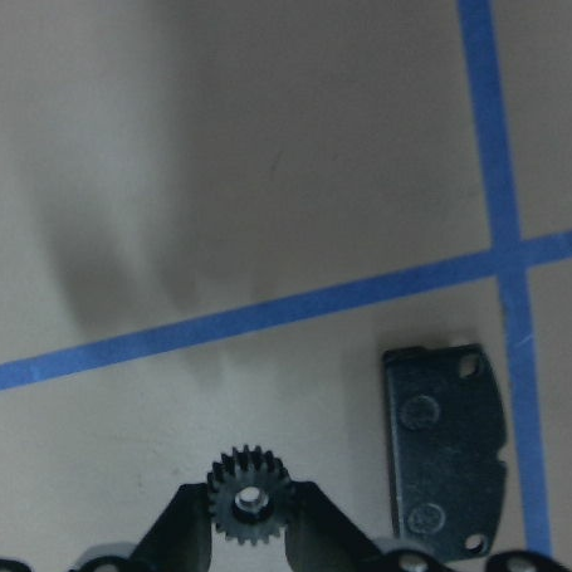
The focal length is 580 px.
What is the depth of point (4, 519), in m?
0.230
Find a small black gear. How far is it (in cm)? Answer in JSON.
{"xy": [252, 489], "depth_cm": 15.0}
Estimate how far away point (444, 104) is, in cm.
18.4
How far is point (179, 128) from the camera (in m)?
0.187
